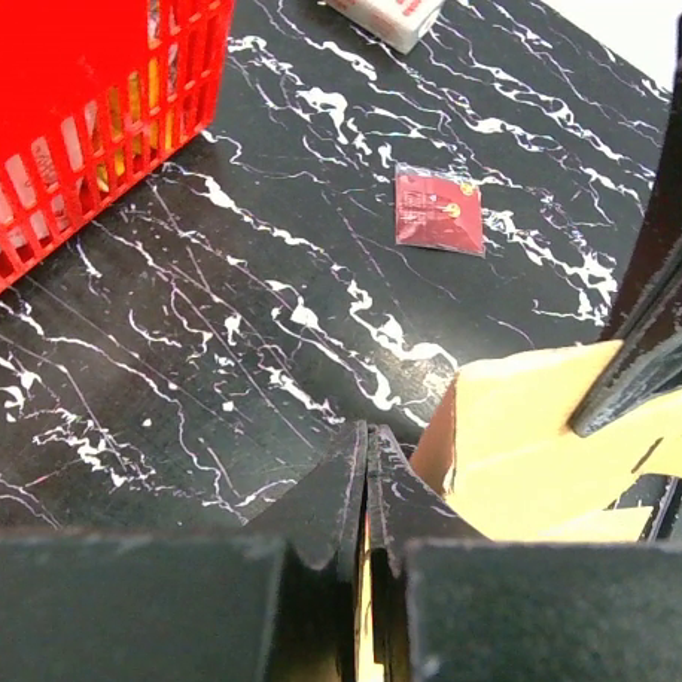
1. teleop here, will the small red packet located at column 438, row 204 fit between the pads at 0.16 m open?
Yes
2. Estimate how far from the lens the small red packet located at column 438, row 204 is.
Maybe 0.445 m.
